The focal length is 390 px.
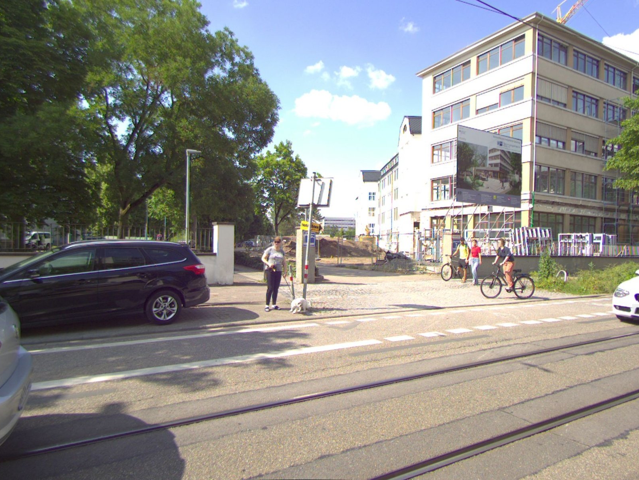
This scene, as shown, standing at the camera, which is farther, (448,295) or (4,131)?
(4,131)

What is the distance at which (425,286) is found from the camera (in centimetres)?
1403

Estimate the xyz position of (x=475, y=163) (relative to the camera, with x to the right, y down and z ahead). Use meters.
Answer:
(7.60, -3.60, 19.52)

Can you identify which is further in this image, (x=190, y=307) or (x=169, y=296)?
(x=190, y=307)

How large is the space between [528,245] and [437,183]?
2229cm

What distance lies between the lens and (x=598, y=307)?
33.3 ft

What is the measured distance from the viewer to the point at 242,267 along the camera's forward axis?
1803cm

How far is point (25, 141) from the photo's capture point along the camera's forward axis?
1614 centimetres

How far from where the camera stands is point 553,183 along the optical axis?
42.8 meters

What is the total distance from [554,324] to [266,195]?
37092 mm

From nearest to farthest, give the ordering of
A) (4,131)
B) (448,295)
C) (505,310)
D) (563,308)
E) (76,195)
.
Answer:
(505,310), (563,308), (448,295), (4,131), (76,195)

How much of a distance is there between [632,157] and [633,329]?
16.6 m

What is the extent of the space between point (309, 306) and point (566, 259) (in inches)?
773

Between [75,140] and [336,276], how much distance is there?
37.0 ft

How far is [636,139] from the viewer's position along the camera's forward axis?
19531mm

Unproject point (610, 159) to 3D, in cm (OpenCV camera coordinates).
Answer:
(1571, -417, 2187)

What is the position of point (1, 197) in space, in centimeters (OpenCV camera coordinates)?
(-1302, -166, 1565)

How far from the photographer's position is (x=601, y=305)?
417 inches

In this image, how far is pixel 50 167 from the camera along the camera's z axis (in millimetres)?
14818

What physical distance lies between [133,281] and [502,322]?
22.6 ft

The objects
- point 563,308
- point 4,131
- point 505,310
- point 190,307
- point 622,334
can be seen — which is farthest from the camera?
point 4,131

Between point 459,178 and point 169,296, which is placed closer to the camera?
point 169,296

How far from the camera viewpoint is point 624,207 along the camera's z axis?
148 feet
